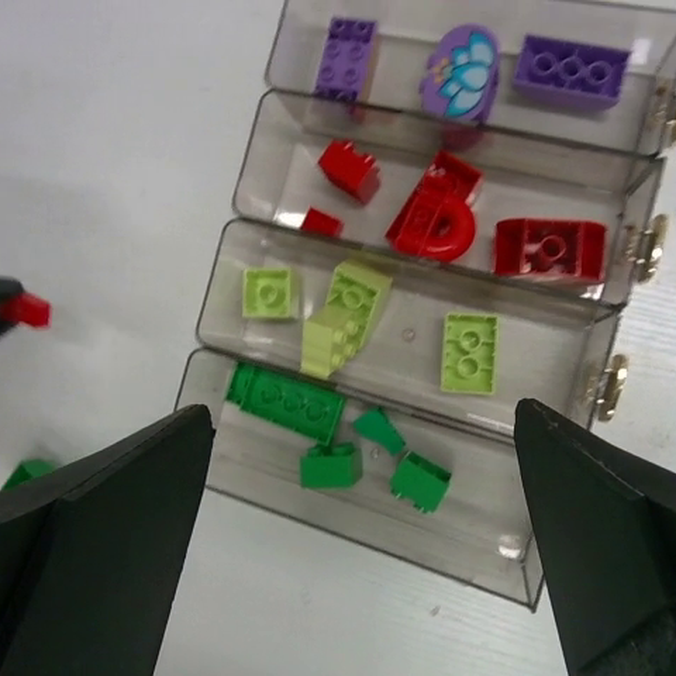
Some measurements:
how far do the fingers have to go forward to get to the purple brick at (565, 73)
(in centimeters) Still 26.1 cm.
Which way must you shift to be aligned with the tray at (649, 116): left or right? That's right.
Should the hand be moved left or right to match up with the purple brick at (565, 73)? Right for the purple brick at (565, 73).
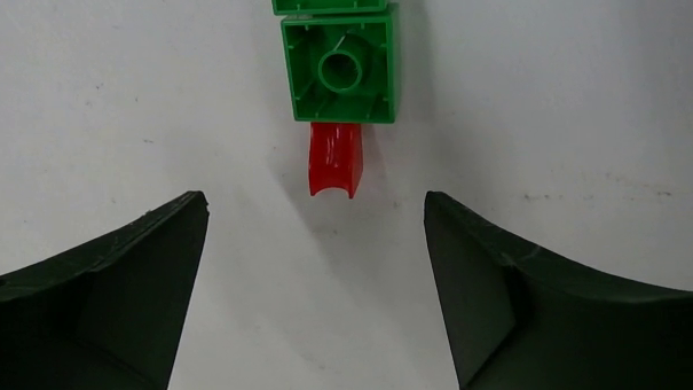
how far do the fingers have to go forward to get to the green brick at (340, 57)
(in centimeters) Still 2.8 cm.
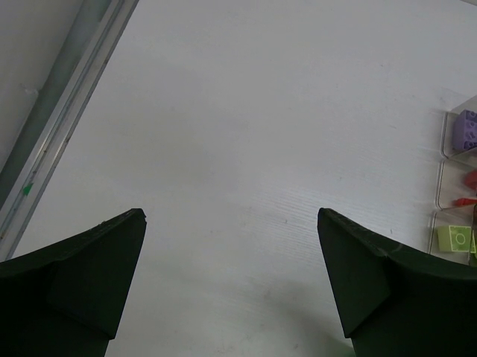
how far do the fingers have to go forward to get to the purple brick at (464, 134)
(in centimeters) Still 22.0 cm.
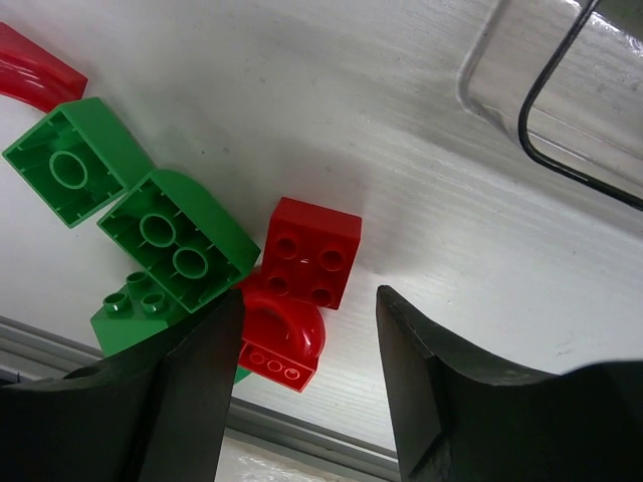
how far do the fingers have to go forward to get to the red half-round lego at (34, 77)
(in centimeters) Still 4.3 cm.
